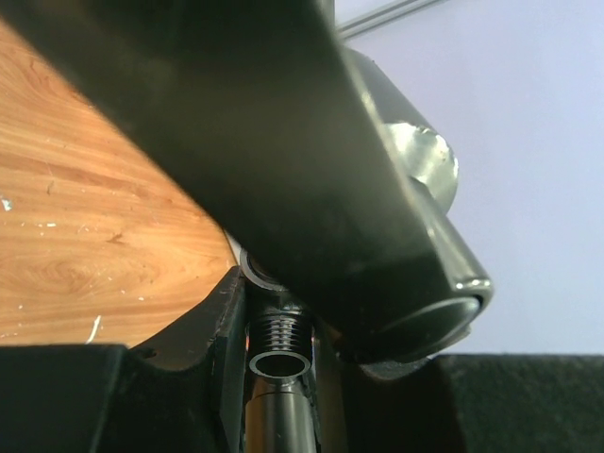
[request] Tell me the distance from the camera to pixel column 528, row 301. Answer in cm. Leave out the unit.
[reply] 78.5
[request] Which object has the greater depth, pixel column 41, row 137 or pixel column 512, row 248?
[reply] pixel column 512, row 248
[request] From pixel column 41, row 186, how far is pixel column 41, row 137, in cm? Leave out the unit.
[reply] 4.9
[request] How far is pixel column 592, row 88 away from pixel column 544, row 204, in cm? Leave out the unit.
[reply] 23.1
[request] Distance of pixel column 544, row 204 from the lens, in cm? Leave out the unit.
[reply] 79.2
[request] Less than 9 centimeters between the lens and pixel column 342, row 215? True or false?
[reply] True.
[request] What's the depth of pixel column 592, row 88 in this frame, in cm? Leave out the unit.
[reply] 78.1
